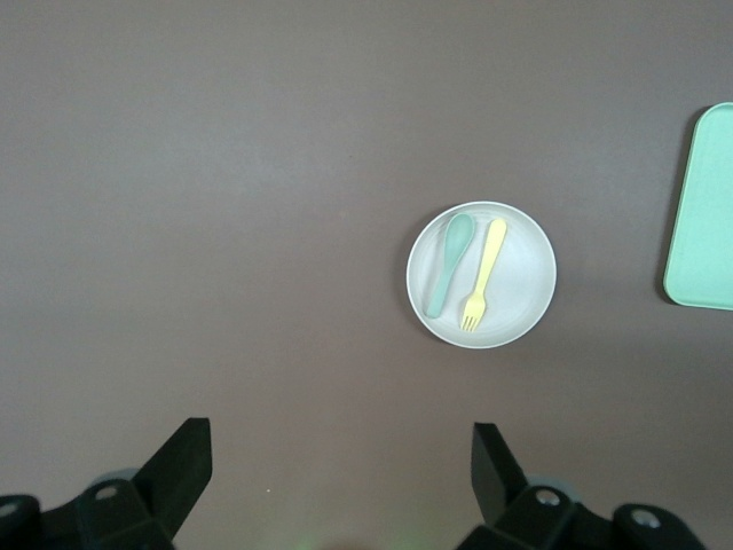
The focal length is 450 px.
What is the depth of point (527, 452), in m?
0.650
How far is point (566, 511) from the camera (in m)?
0.101
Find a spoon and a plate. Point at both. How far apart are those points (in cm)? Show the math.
Spoon: at (448, 264), depth ≈ 60.8 cm
Plate: at (525, 275), depth ≈ 61.4 cm
Difference across the image ≈ 10.9 cm
Depth difference = 61.4 − 60.8 = 0.6 cm
Distance = √(difference across the image² + depth difference²) = √(10.9² + 0.6²) = 10.9 cm
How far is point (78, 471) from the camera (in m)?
0.680
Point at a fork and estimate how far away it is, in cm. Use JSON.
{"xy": [482, 275], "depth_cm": 61.2}
